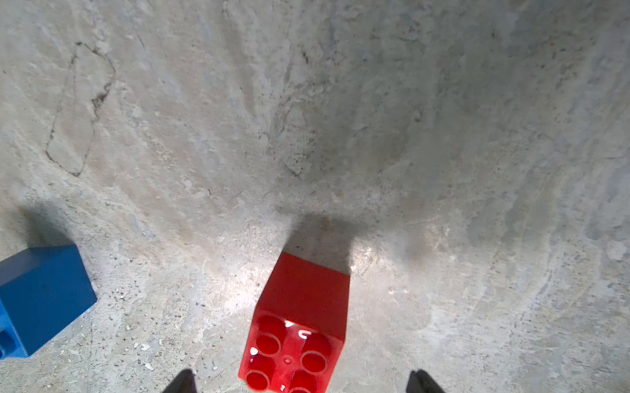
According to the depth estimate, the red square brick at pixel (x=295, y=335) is 0.106 m from the camera.
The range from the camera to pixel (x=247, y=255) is 0.142 m.
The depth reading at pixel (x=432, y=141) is 0.119 m.
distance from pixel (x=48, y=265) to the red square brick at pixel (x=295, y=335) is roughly 0.123 m
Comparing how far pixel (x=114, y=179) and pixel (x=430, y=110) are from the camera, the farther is pixel (x=114, y=179).
